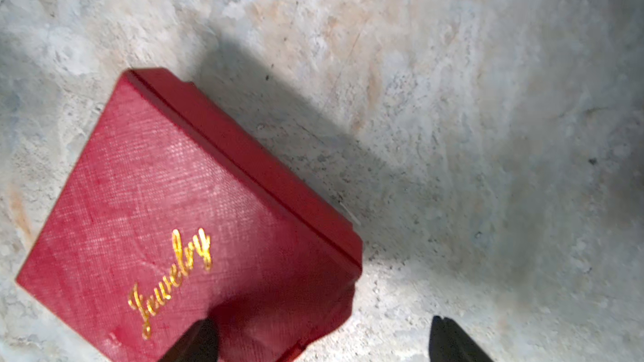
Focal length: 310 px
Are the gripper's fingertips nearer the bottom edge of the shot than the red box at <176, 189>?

yep

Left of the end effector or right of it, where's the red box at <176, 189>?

left

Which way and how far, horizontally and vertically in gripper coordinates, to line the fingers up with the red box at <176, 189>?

4.1 centimeters left, 4.2 centimeters up

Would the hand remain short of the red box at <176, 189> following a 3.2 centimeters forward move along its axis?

nope

